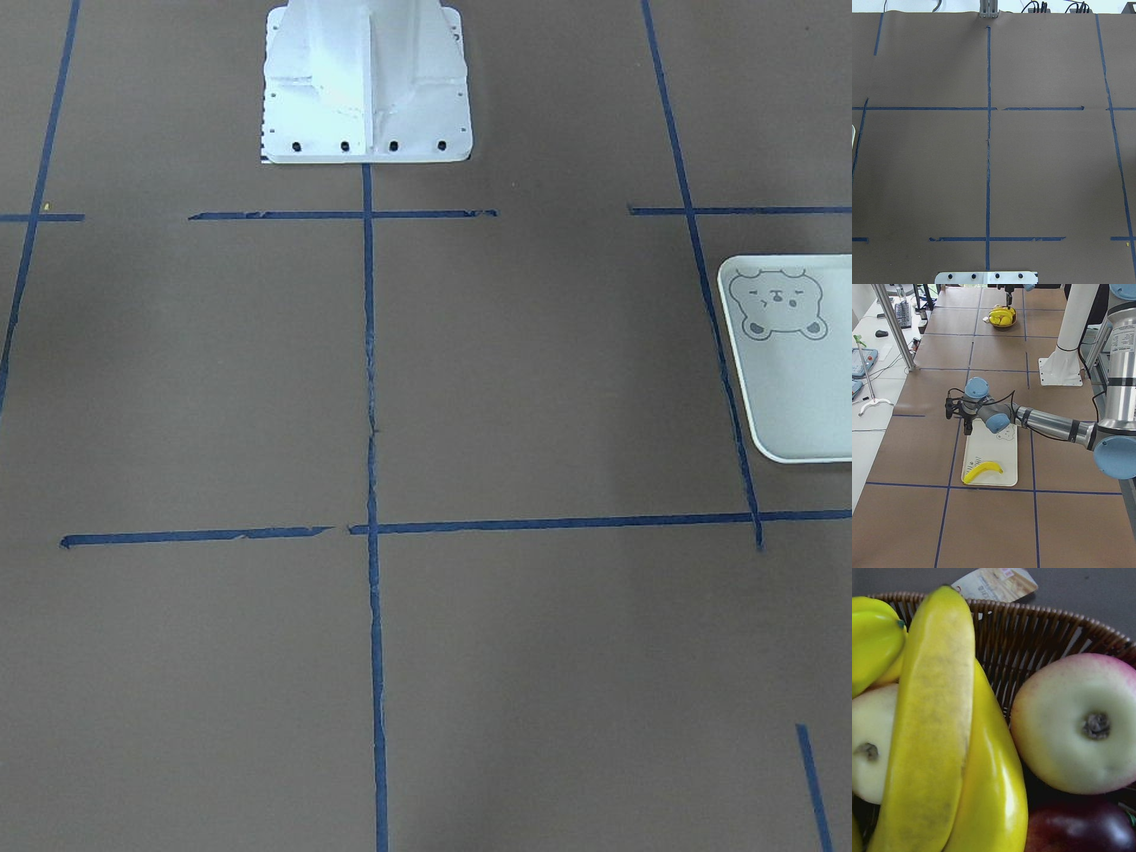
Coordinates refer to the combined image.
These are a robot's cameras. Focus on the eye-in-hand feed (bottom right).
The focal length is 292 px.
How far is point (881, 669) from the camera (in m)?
0.181
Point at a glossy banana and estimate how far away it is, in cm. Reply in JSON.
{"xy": [994, 801], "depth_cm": 13.1}
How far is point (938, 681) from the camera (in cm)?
13.0
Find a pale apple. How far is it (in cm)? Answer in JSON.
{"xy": [868, 752], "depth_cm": 16.5}
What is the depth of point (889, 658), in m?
0.181
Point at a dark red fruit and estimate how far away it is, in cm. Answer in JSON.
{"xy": [1082, 839], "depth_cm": 15.9}
